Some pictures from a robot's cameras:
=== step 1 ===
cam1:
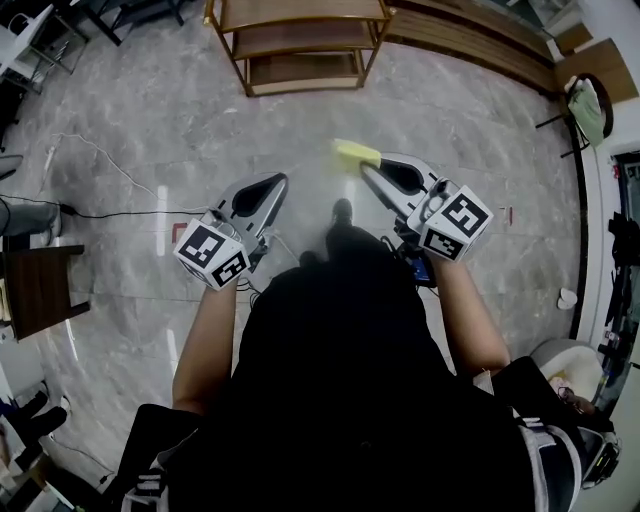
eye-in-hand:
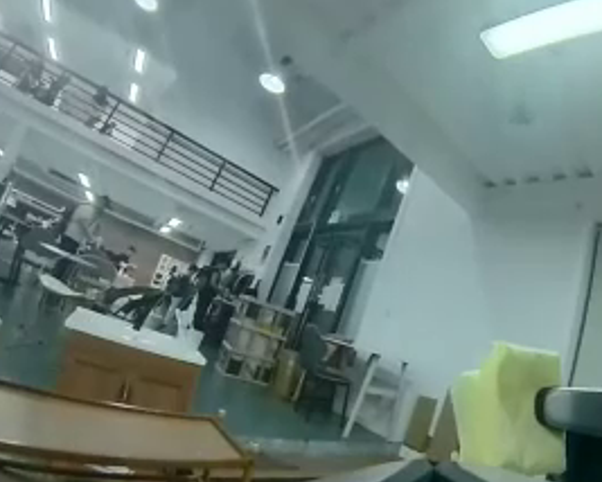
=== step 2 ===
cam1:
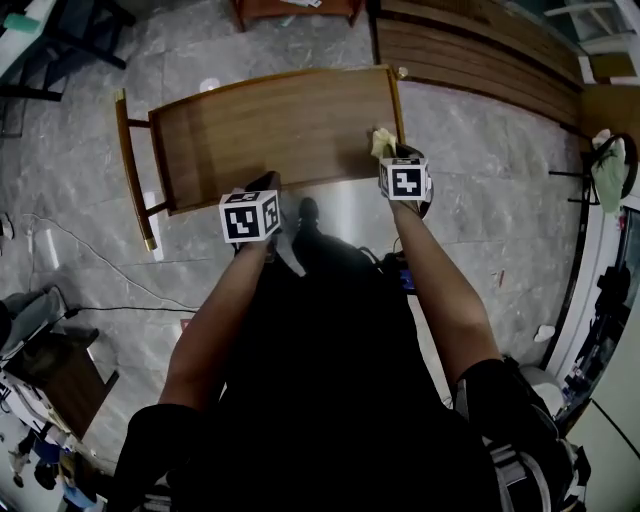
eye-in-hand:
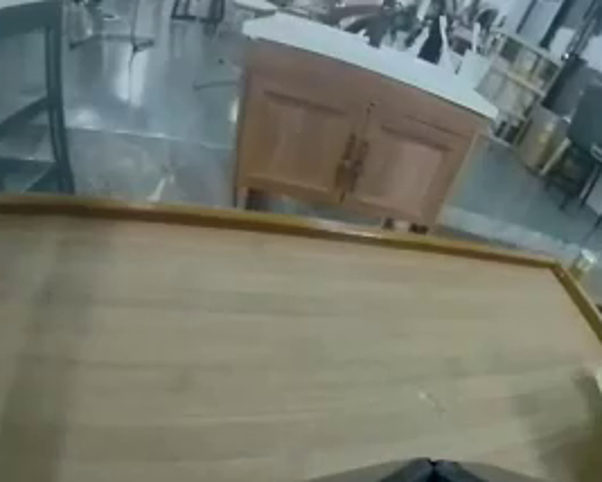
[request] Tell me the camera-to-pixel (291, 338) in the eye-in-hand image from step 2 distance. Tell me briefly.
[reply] About 0.8 feet.
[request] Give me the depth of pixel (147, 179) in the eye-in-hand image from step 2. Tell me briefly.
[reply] 4.4 feet from the camera.
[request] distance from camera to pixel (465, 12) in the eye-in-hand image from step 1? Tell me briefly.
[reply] About 5.2 feet from the camera.
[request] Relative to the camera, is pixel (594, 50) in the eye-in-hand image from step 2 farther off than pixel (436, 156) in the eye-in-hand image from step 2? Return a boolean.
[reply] true
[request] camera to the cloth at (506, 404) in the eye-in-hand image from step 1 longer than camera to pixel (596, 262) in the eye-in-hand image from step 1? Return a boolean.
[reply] false
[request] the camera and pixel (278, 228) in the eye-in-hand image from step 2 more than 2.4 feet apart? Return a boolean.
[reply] false
